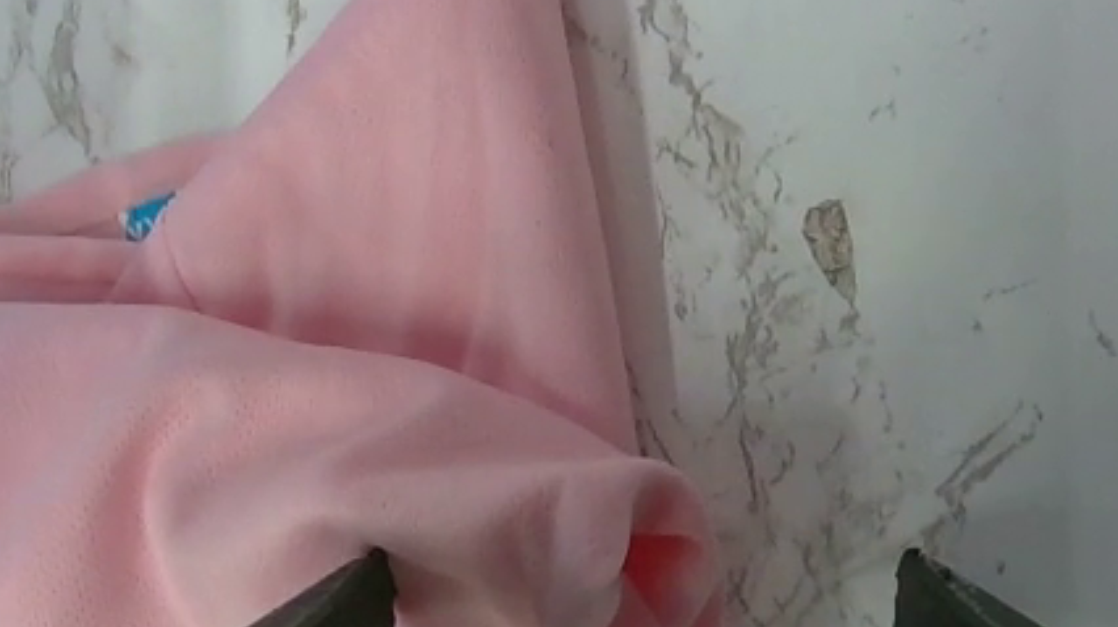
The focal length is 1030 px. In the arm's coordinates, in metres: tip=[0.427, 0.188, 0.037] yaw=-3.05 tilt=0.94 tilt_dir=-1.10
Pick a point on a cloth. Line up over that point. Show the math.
Cloth: at (103, 447)
Where the gripper would land: (643, 586)
Gap right in the image ≈ -0.082 m
Gap up in the image ≈ 0.021 m
Image right, in the arm's axes = (cos(yaw), sin(yaw)) = (cos(-3.05), sin(-3.05)) = (-0.996, -0.091)
Image up, in the arm's axes = (-sin(yaw), cos(yaw)) = (0.091, -0.996)
Move = gap right × image right + gap up × image up = -0.082 × (-0.996, -0.091) + 0.021 × (0.091, -0.996) = (0.084, -0.013) m
Goal = tip + move = (0.427, 0.188) + (0.084, -0.013) = (0.511, 0.175) m
Distance to move = √(0.084² + (-0.013)²) = 0.085 m
Lined up before moving (within 0.02 m)? 0.085 ≥ 0.02, so no
